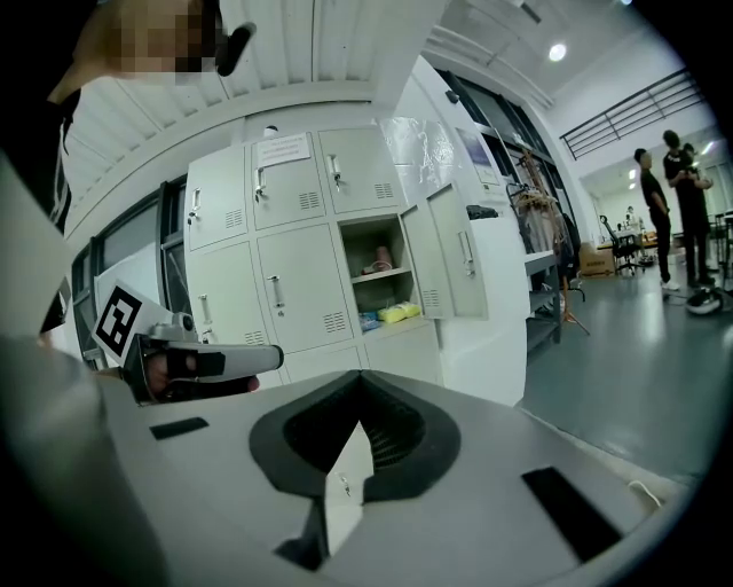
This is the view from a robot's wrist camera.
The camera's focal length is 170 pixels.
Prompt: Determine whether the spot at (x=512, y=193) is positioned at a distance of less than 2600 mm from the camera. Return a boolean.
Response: True

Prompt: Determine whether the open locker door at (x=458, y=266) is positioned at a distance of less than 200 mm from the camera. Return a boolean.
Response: False

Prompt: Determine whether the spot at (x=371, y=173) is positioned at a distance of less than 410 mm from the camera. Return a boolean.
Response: False

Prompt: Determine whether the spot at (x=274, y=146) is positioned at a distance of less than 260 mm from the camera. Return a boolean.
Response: False

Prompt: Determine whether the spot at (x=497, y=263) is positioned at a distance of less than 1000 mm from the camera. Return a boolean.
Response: True

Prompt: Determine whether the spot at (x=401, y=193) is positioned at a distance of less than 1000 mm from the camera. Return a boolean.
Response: True

